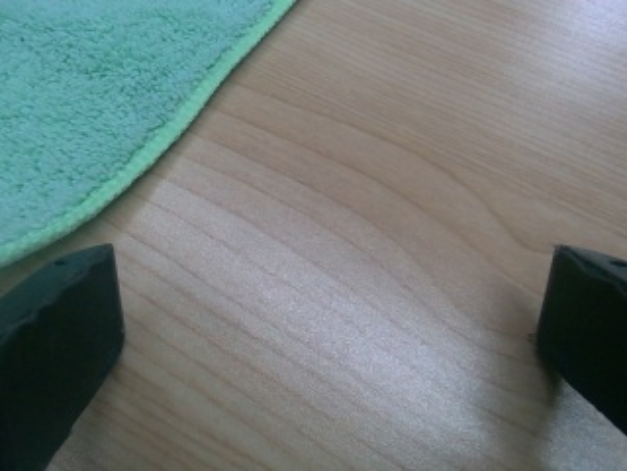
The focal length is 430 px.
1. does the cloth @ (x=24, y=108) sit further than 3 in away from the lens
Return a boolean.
True
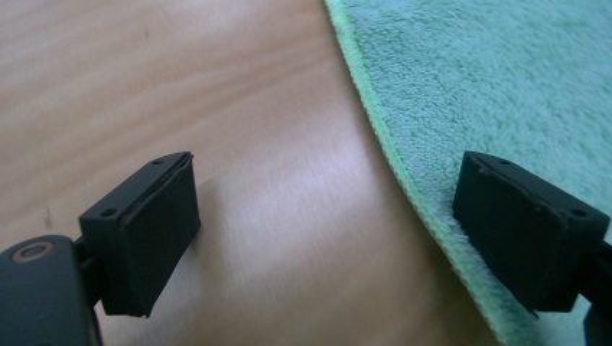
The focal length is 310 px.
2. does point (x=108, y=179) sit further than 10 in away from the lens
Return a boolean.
False
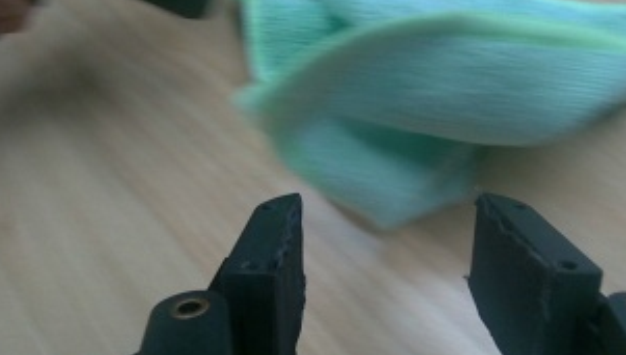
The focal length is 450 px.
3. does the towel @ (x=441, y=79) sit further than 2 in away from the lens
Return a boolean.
True
